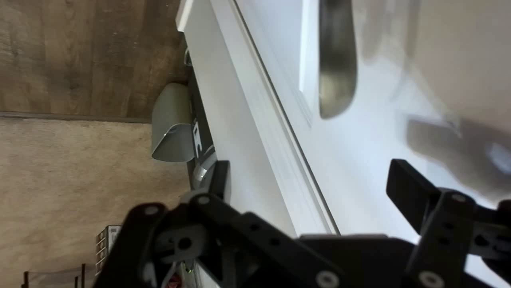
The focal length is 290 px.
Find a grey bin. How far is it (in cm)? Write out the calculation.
Position in the image: (173, 142)
Opposite edges: (172, 83), (172, 161)
Size in pixels = 161 - 83 = 78 px
Actual size ≈ 35.2 cm
Distance from the camera = focal length × actual size / size in pixels = 290 × 35.2 / 78 = 130.9 cm
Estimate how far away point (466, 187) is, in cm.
26.8
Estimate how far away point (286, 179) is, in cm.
49.9
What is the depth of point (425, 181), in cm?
13.2
